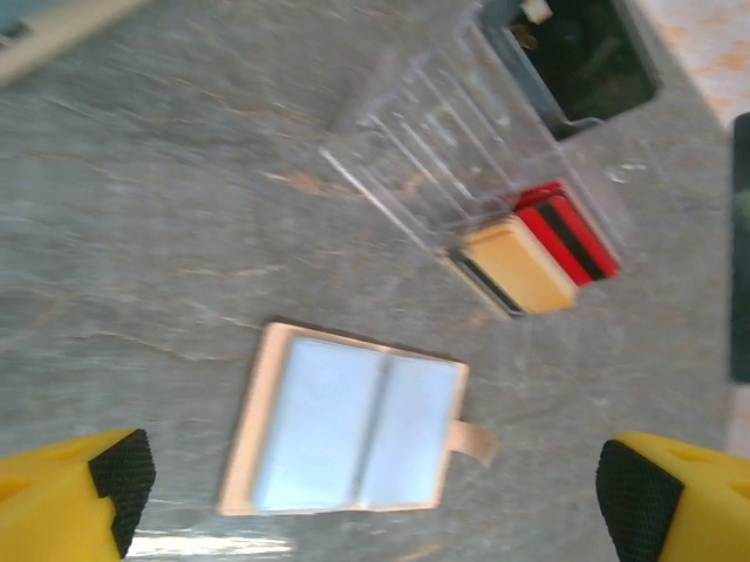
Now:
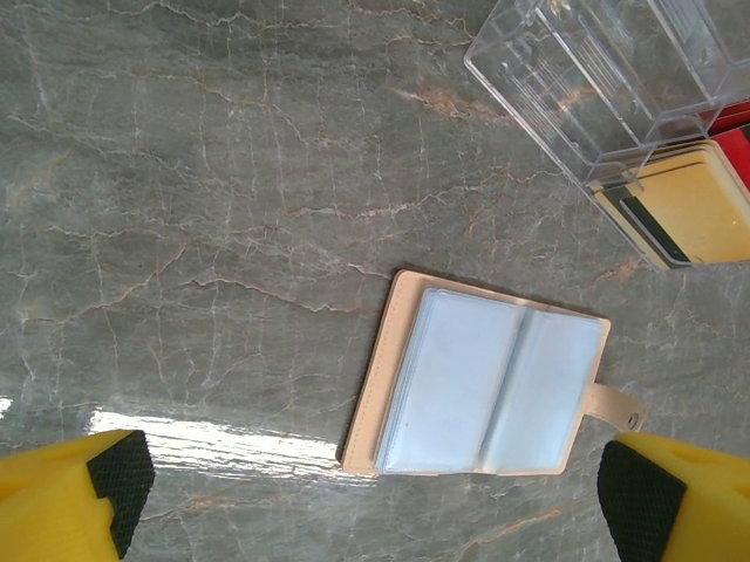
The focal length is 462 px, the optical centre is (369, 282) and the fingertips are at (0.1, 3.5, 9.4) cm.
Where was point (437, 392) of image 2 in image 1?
[307, 432]
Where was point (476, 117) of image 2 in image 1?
[334, 195]
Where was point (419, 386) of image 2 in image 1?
[291, 427]
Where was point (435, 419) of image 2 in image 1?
[306, 458]
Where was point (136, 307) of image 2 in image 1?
[14, 358]
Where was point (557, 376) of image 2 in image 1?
[420, 415]
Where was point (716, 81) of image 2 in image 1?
[513, 172]
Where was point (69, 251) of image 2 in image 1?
out of view
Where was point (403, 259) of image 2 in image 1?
[274, 312]
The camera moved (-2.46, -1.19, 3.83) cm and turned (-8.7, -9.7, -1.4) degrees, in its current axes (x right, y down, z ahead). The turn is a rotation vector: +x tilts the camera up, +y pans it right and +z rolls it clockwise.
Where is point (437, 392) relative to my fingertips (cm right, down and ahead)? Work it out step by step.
Same point in image 1: (307, 432)
Lens distortion: small
Without the rotation = (307, 432) rotated by (8.7, 9.7, 1.4) degrees = (384, 356)
Shift in x = 384 − 437 = -53 px
Pixels from centre = 384 − 369 = 15 px
Depth = (focal length × move right − pixels from centre × move ahead) ÷ shift = (462 × (-2.46) − 15 × 3.83) ÷ (-53) = (-1136.52 − 57.45) ÷ (-53) = -1193.97 ÷ (-53) = 22.5 cm
Right of the camera = (x − centre x) × depth ÷ focal length = (437 − 369) × 22.5 ÷ 462 = 3.3 cm
Down from the camera = (y − centre y) × depth ÷ focal length = (392 − 282) × 22.5 ÷ 462 = 5.4 cm
From the fingertips = (right, down, depth) − fingertips = (3.3, 5.4, 22.5) − (0.1, 3.5, 9.4) = (3.2, 1.9, 13.1) cm
Between the fingers? no
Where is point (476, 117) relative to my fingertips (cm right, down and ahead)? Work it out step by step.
Same point in image 1: (334, 195)
Lens distortion: small
Without the rotation = (334, 195) rotated by (8.7, 9.7, 1.4) degrees = (416, 119)
Shift in x = 416 − 476 = -60 px
Pixels from centre = 416 − 369 = 47 px
Depth = (focal length × move right − pixels from centre × move ahead) ÷ shift = (462 × (-2.46) − 47 × 3.83) ÷ (-60) = (-1136.52 − 180.01) ÷ (-60) = -1316.53 ÷ (-60) = 21.9 cm
Right of the camera = (x − centre x) × depth ÷ focal length = (476 − 369) × 21.9 ÷ 462 = 5.1 cm
Down from the camera = (y − centre y) × depth ÷ focal length = (117 − 282) × 21.9 ÷ 462 = -7.8 cm
From the fingertips = (right, down, depth) − fingertips = (5.1, -7.8, 21.9) − (0.1, 3.5, 9.4) = (5.0, -11.3, 12.5) cm
Between the fingers? no
